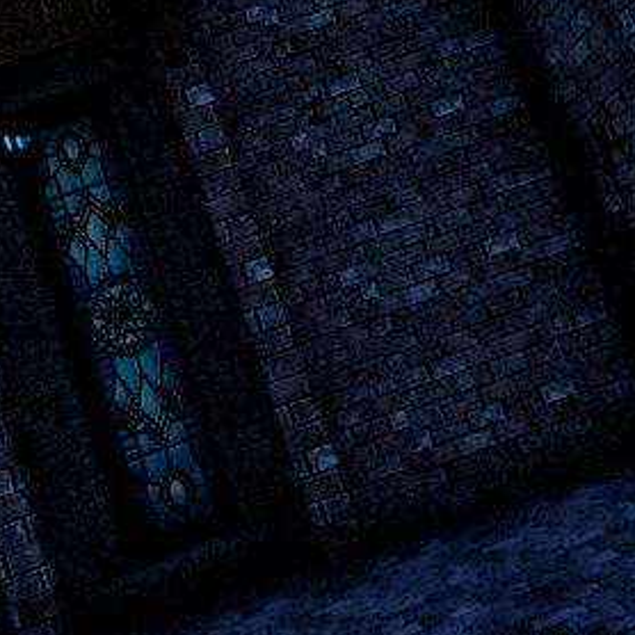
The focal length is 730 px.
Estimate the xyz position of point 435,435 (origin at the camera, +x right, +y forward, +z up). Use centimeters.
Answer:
(116, 749, -110)

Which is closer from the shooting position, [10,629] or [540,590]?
[540,590]

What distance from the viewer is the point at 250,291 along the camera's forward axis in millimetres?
7424

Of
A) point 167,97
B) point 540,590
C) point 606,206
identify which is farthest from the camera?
point 167,97

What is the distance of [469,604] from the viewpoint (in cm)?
563

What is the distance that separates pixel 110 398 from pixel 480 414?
3841mm

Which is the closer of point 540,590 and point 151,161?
point 540,590

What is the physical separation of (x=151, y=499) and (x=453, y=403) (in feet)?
10.7

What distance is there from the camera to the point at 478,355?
749 centimetres

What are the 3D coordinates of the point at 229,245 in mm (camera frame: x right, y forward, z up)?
(-903, 7424, 773)

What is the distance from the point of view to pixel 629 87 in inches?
227

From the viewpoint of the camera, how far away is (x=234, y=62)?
7484mm

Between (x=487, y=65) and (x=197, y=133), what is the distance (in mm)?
3160

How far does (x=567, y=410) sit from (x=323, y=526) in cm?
266

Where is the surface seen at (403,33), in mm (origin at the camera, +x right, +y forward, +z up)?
(916, 7481, 3068)

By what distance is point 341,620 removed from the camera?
20.3 feet

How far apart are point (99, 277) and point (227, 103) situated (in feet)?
7.68

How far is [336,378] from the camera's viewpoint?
7492 mm

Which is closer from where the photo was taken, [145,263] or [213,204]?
[213,204]

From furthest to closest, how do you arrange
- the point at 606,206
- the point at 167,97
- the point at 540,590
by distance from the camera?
the point at 167,97 → the point at 606,206 → the point at 540,590

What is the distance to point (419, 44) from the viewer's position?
295 inches

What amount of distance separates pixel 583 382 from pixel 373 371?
2098 millimetres

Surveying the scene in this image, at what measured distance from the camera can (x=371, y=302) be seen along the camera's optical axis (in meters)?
7.49
